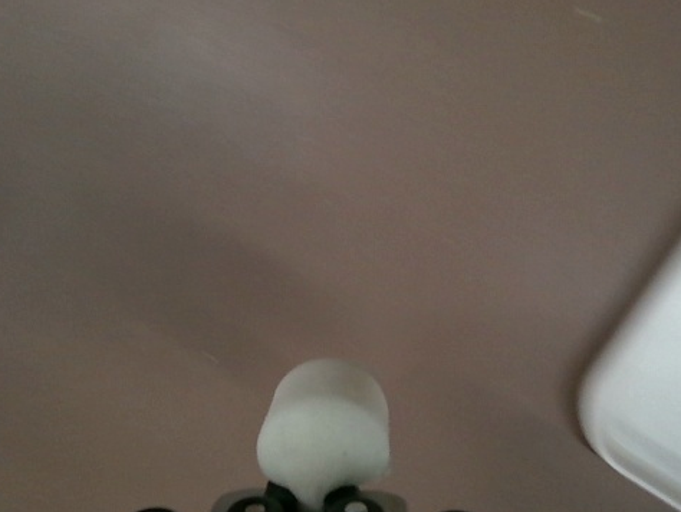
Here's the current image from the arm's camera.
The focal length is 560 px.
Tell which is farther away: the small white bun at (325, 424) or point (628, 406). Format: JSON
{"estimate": "point (628, 406)"}
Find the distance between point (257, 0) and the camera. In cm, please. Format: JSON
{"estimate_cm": 26.8}
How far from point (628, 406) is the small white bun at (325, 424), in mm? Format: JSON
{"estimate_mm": 183}
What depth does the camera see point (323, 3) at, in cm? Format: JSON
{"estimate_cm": 26.3}
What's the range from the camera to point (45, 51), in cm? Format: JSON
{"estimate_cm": 28.6}
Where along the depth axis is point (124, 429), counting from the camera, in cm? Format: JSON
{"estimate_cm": 29.5}
